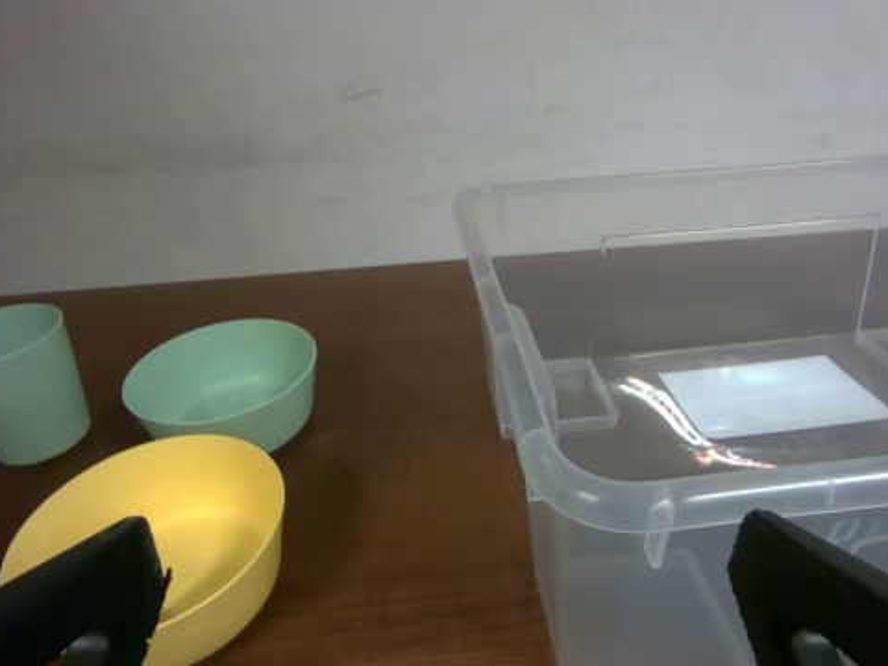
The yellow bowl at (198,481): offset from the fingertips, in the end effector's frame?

Left: 134 millimetres, down: 137 millimetres, forward: 179 millimetres

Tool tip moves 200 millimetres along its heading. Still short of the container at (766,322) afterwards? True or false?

True

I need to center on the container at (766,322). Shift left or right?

Right

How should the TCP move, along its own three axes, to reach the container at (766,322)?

Right: 228 millimetres, down: 112 millimetres, forward: 325 millimetres

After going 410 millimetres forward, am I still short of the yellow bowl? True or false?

False

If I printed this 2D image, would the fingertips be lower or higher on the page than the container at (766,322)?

Lower

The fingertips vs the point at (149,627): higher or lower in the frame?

Higher

